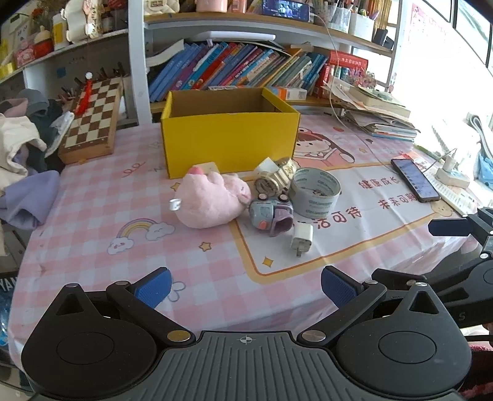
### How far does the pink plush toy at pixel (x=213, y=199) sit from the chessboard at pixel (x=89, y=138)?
Approximately 0.388 metres

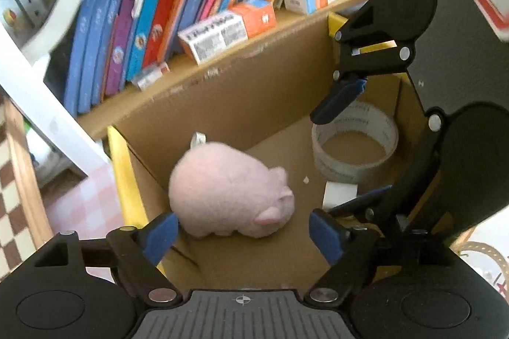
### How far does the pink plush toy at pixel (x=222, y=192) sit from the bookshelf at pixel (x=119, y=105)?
Approximately 0.251 metres

